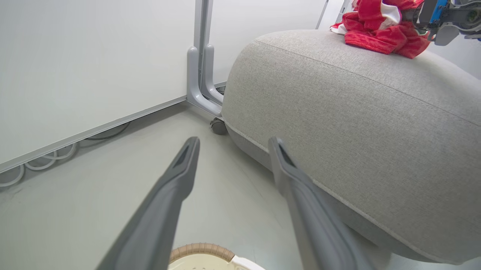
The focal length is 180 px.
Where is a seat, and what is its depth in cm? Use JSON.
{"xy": [357, 112], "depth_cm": 28.4}
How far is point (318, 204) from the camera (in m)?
0.062
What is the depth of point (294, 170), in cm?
7.5
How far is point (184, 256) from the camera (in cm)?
21.8
